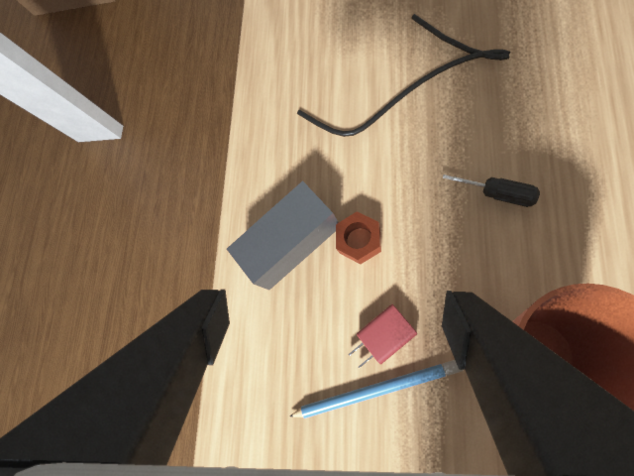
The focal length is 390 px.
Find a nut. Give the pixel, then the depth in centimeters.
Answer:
(352, 226), 35.7 centimeters

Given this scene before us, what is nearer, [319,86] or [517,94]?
[517,94]

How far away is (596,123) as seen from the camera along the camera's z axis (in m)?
0.344

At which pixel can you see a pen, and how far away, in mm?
[377, 390], 319 mm

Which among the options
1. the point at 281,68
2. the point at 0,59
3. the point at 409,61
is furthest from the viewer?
the point at 0,59

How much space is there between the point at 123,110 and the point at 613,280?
5.347 ft

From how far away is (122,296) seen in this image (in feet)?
4.261

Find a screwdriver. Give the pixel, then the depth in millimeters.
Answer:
(505, 190), 330 millimeters

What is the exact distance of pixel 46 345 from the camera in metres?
1.316

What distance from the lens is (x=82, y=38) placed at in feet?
5.446

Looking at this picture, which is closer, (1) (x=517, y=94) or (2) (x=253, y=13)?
(1) (x=517, y=94)

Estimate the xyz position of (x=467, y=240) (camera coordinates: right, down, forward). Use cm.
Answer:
(13.1, 0.2, 34.3)

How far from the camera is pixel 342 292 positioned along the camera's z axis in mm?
356

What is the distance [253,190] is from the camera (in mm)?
404

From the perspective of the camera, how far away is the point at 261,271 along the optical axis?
0.335 m

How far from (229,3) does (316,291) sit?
1.544 metres

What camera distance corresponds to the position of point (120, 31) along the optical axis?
5.314 feet

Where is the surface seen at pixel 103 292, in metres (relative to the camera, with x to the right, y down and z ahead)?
(-0.718, 0.181, 1.319)

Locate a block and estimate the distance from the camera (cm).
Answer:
(283, 237), 33.8 cm

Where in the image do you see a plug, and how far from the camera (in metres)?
(385,334), 0.321 metres

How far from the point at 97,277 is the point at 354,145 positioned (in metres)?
1.252

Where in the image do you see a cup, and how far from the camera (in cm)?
[588, 332], 26.9 cm

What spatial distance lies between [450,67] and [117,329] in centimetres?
126.6
